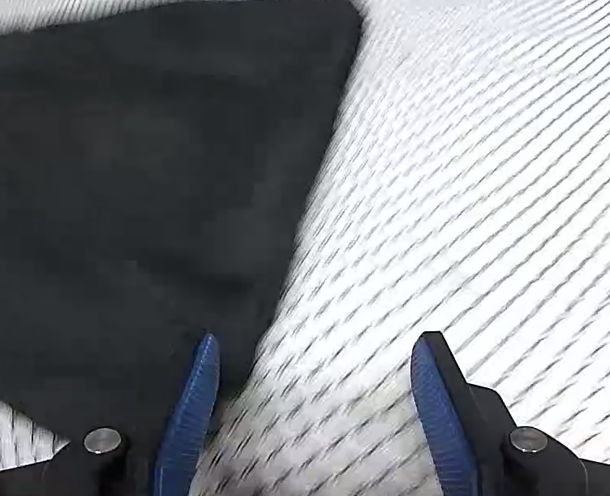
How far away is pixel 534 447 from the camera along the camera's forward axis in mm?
73

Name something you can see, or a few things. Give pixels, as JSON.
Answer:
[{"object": "pants", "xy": [99, 166]}]

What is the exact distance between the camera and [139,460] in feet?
0.243

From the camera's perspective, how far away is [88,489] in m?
0.064

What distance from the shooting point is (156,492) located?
6.9 centimetres

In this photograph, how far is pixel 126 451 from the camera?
75 mm

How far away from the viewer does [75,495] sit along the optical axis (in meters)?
0.063

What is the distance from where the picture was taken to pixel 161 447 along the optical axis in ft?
0.257

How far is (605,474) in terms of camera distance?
68 mm
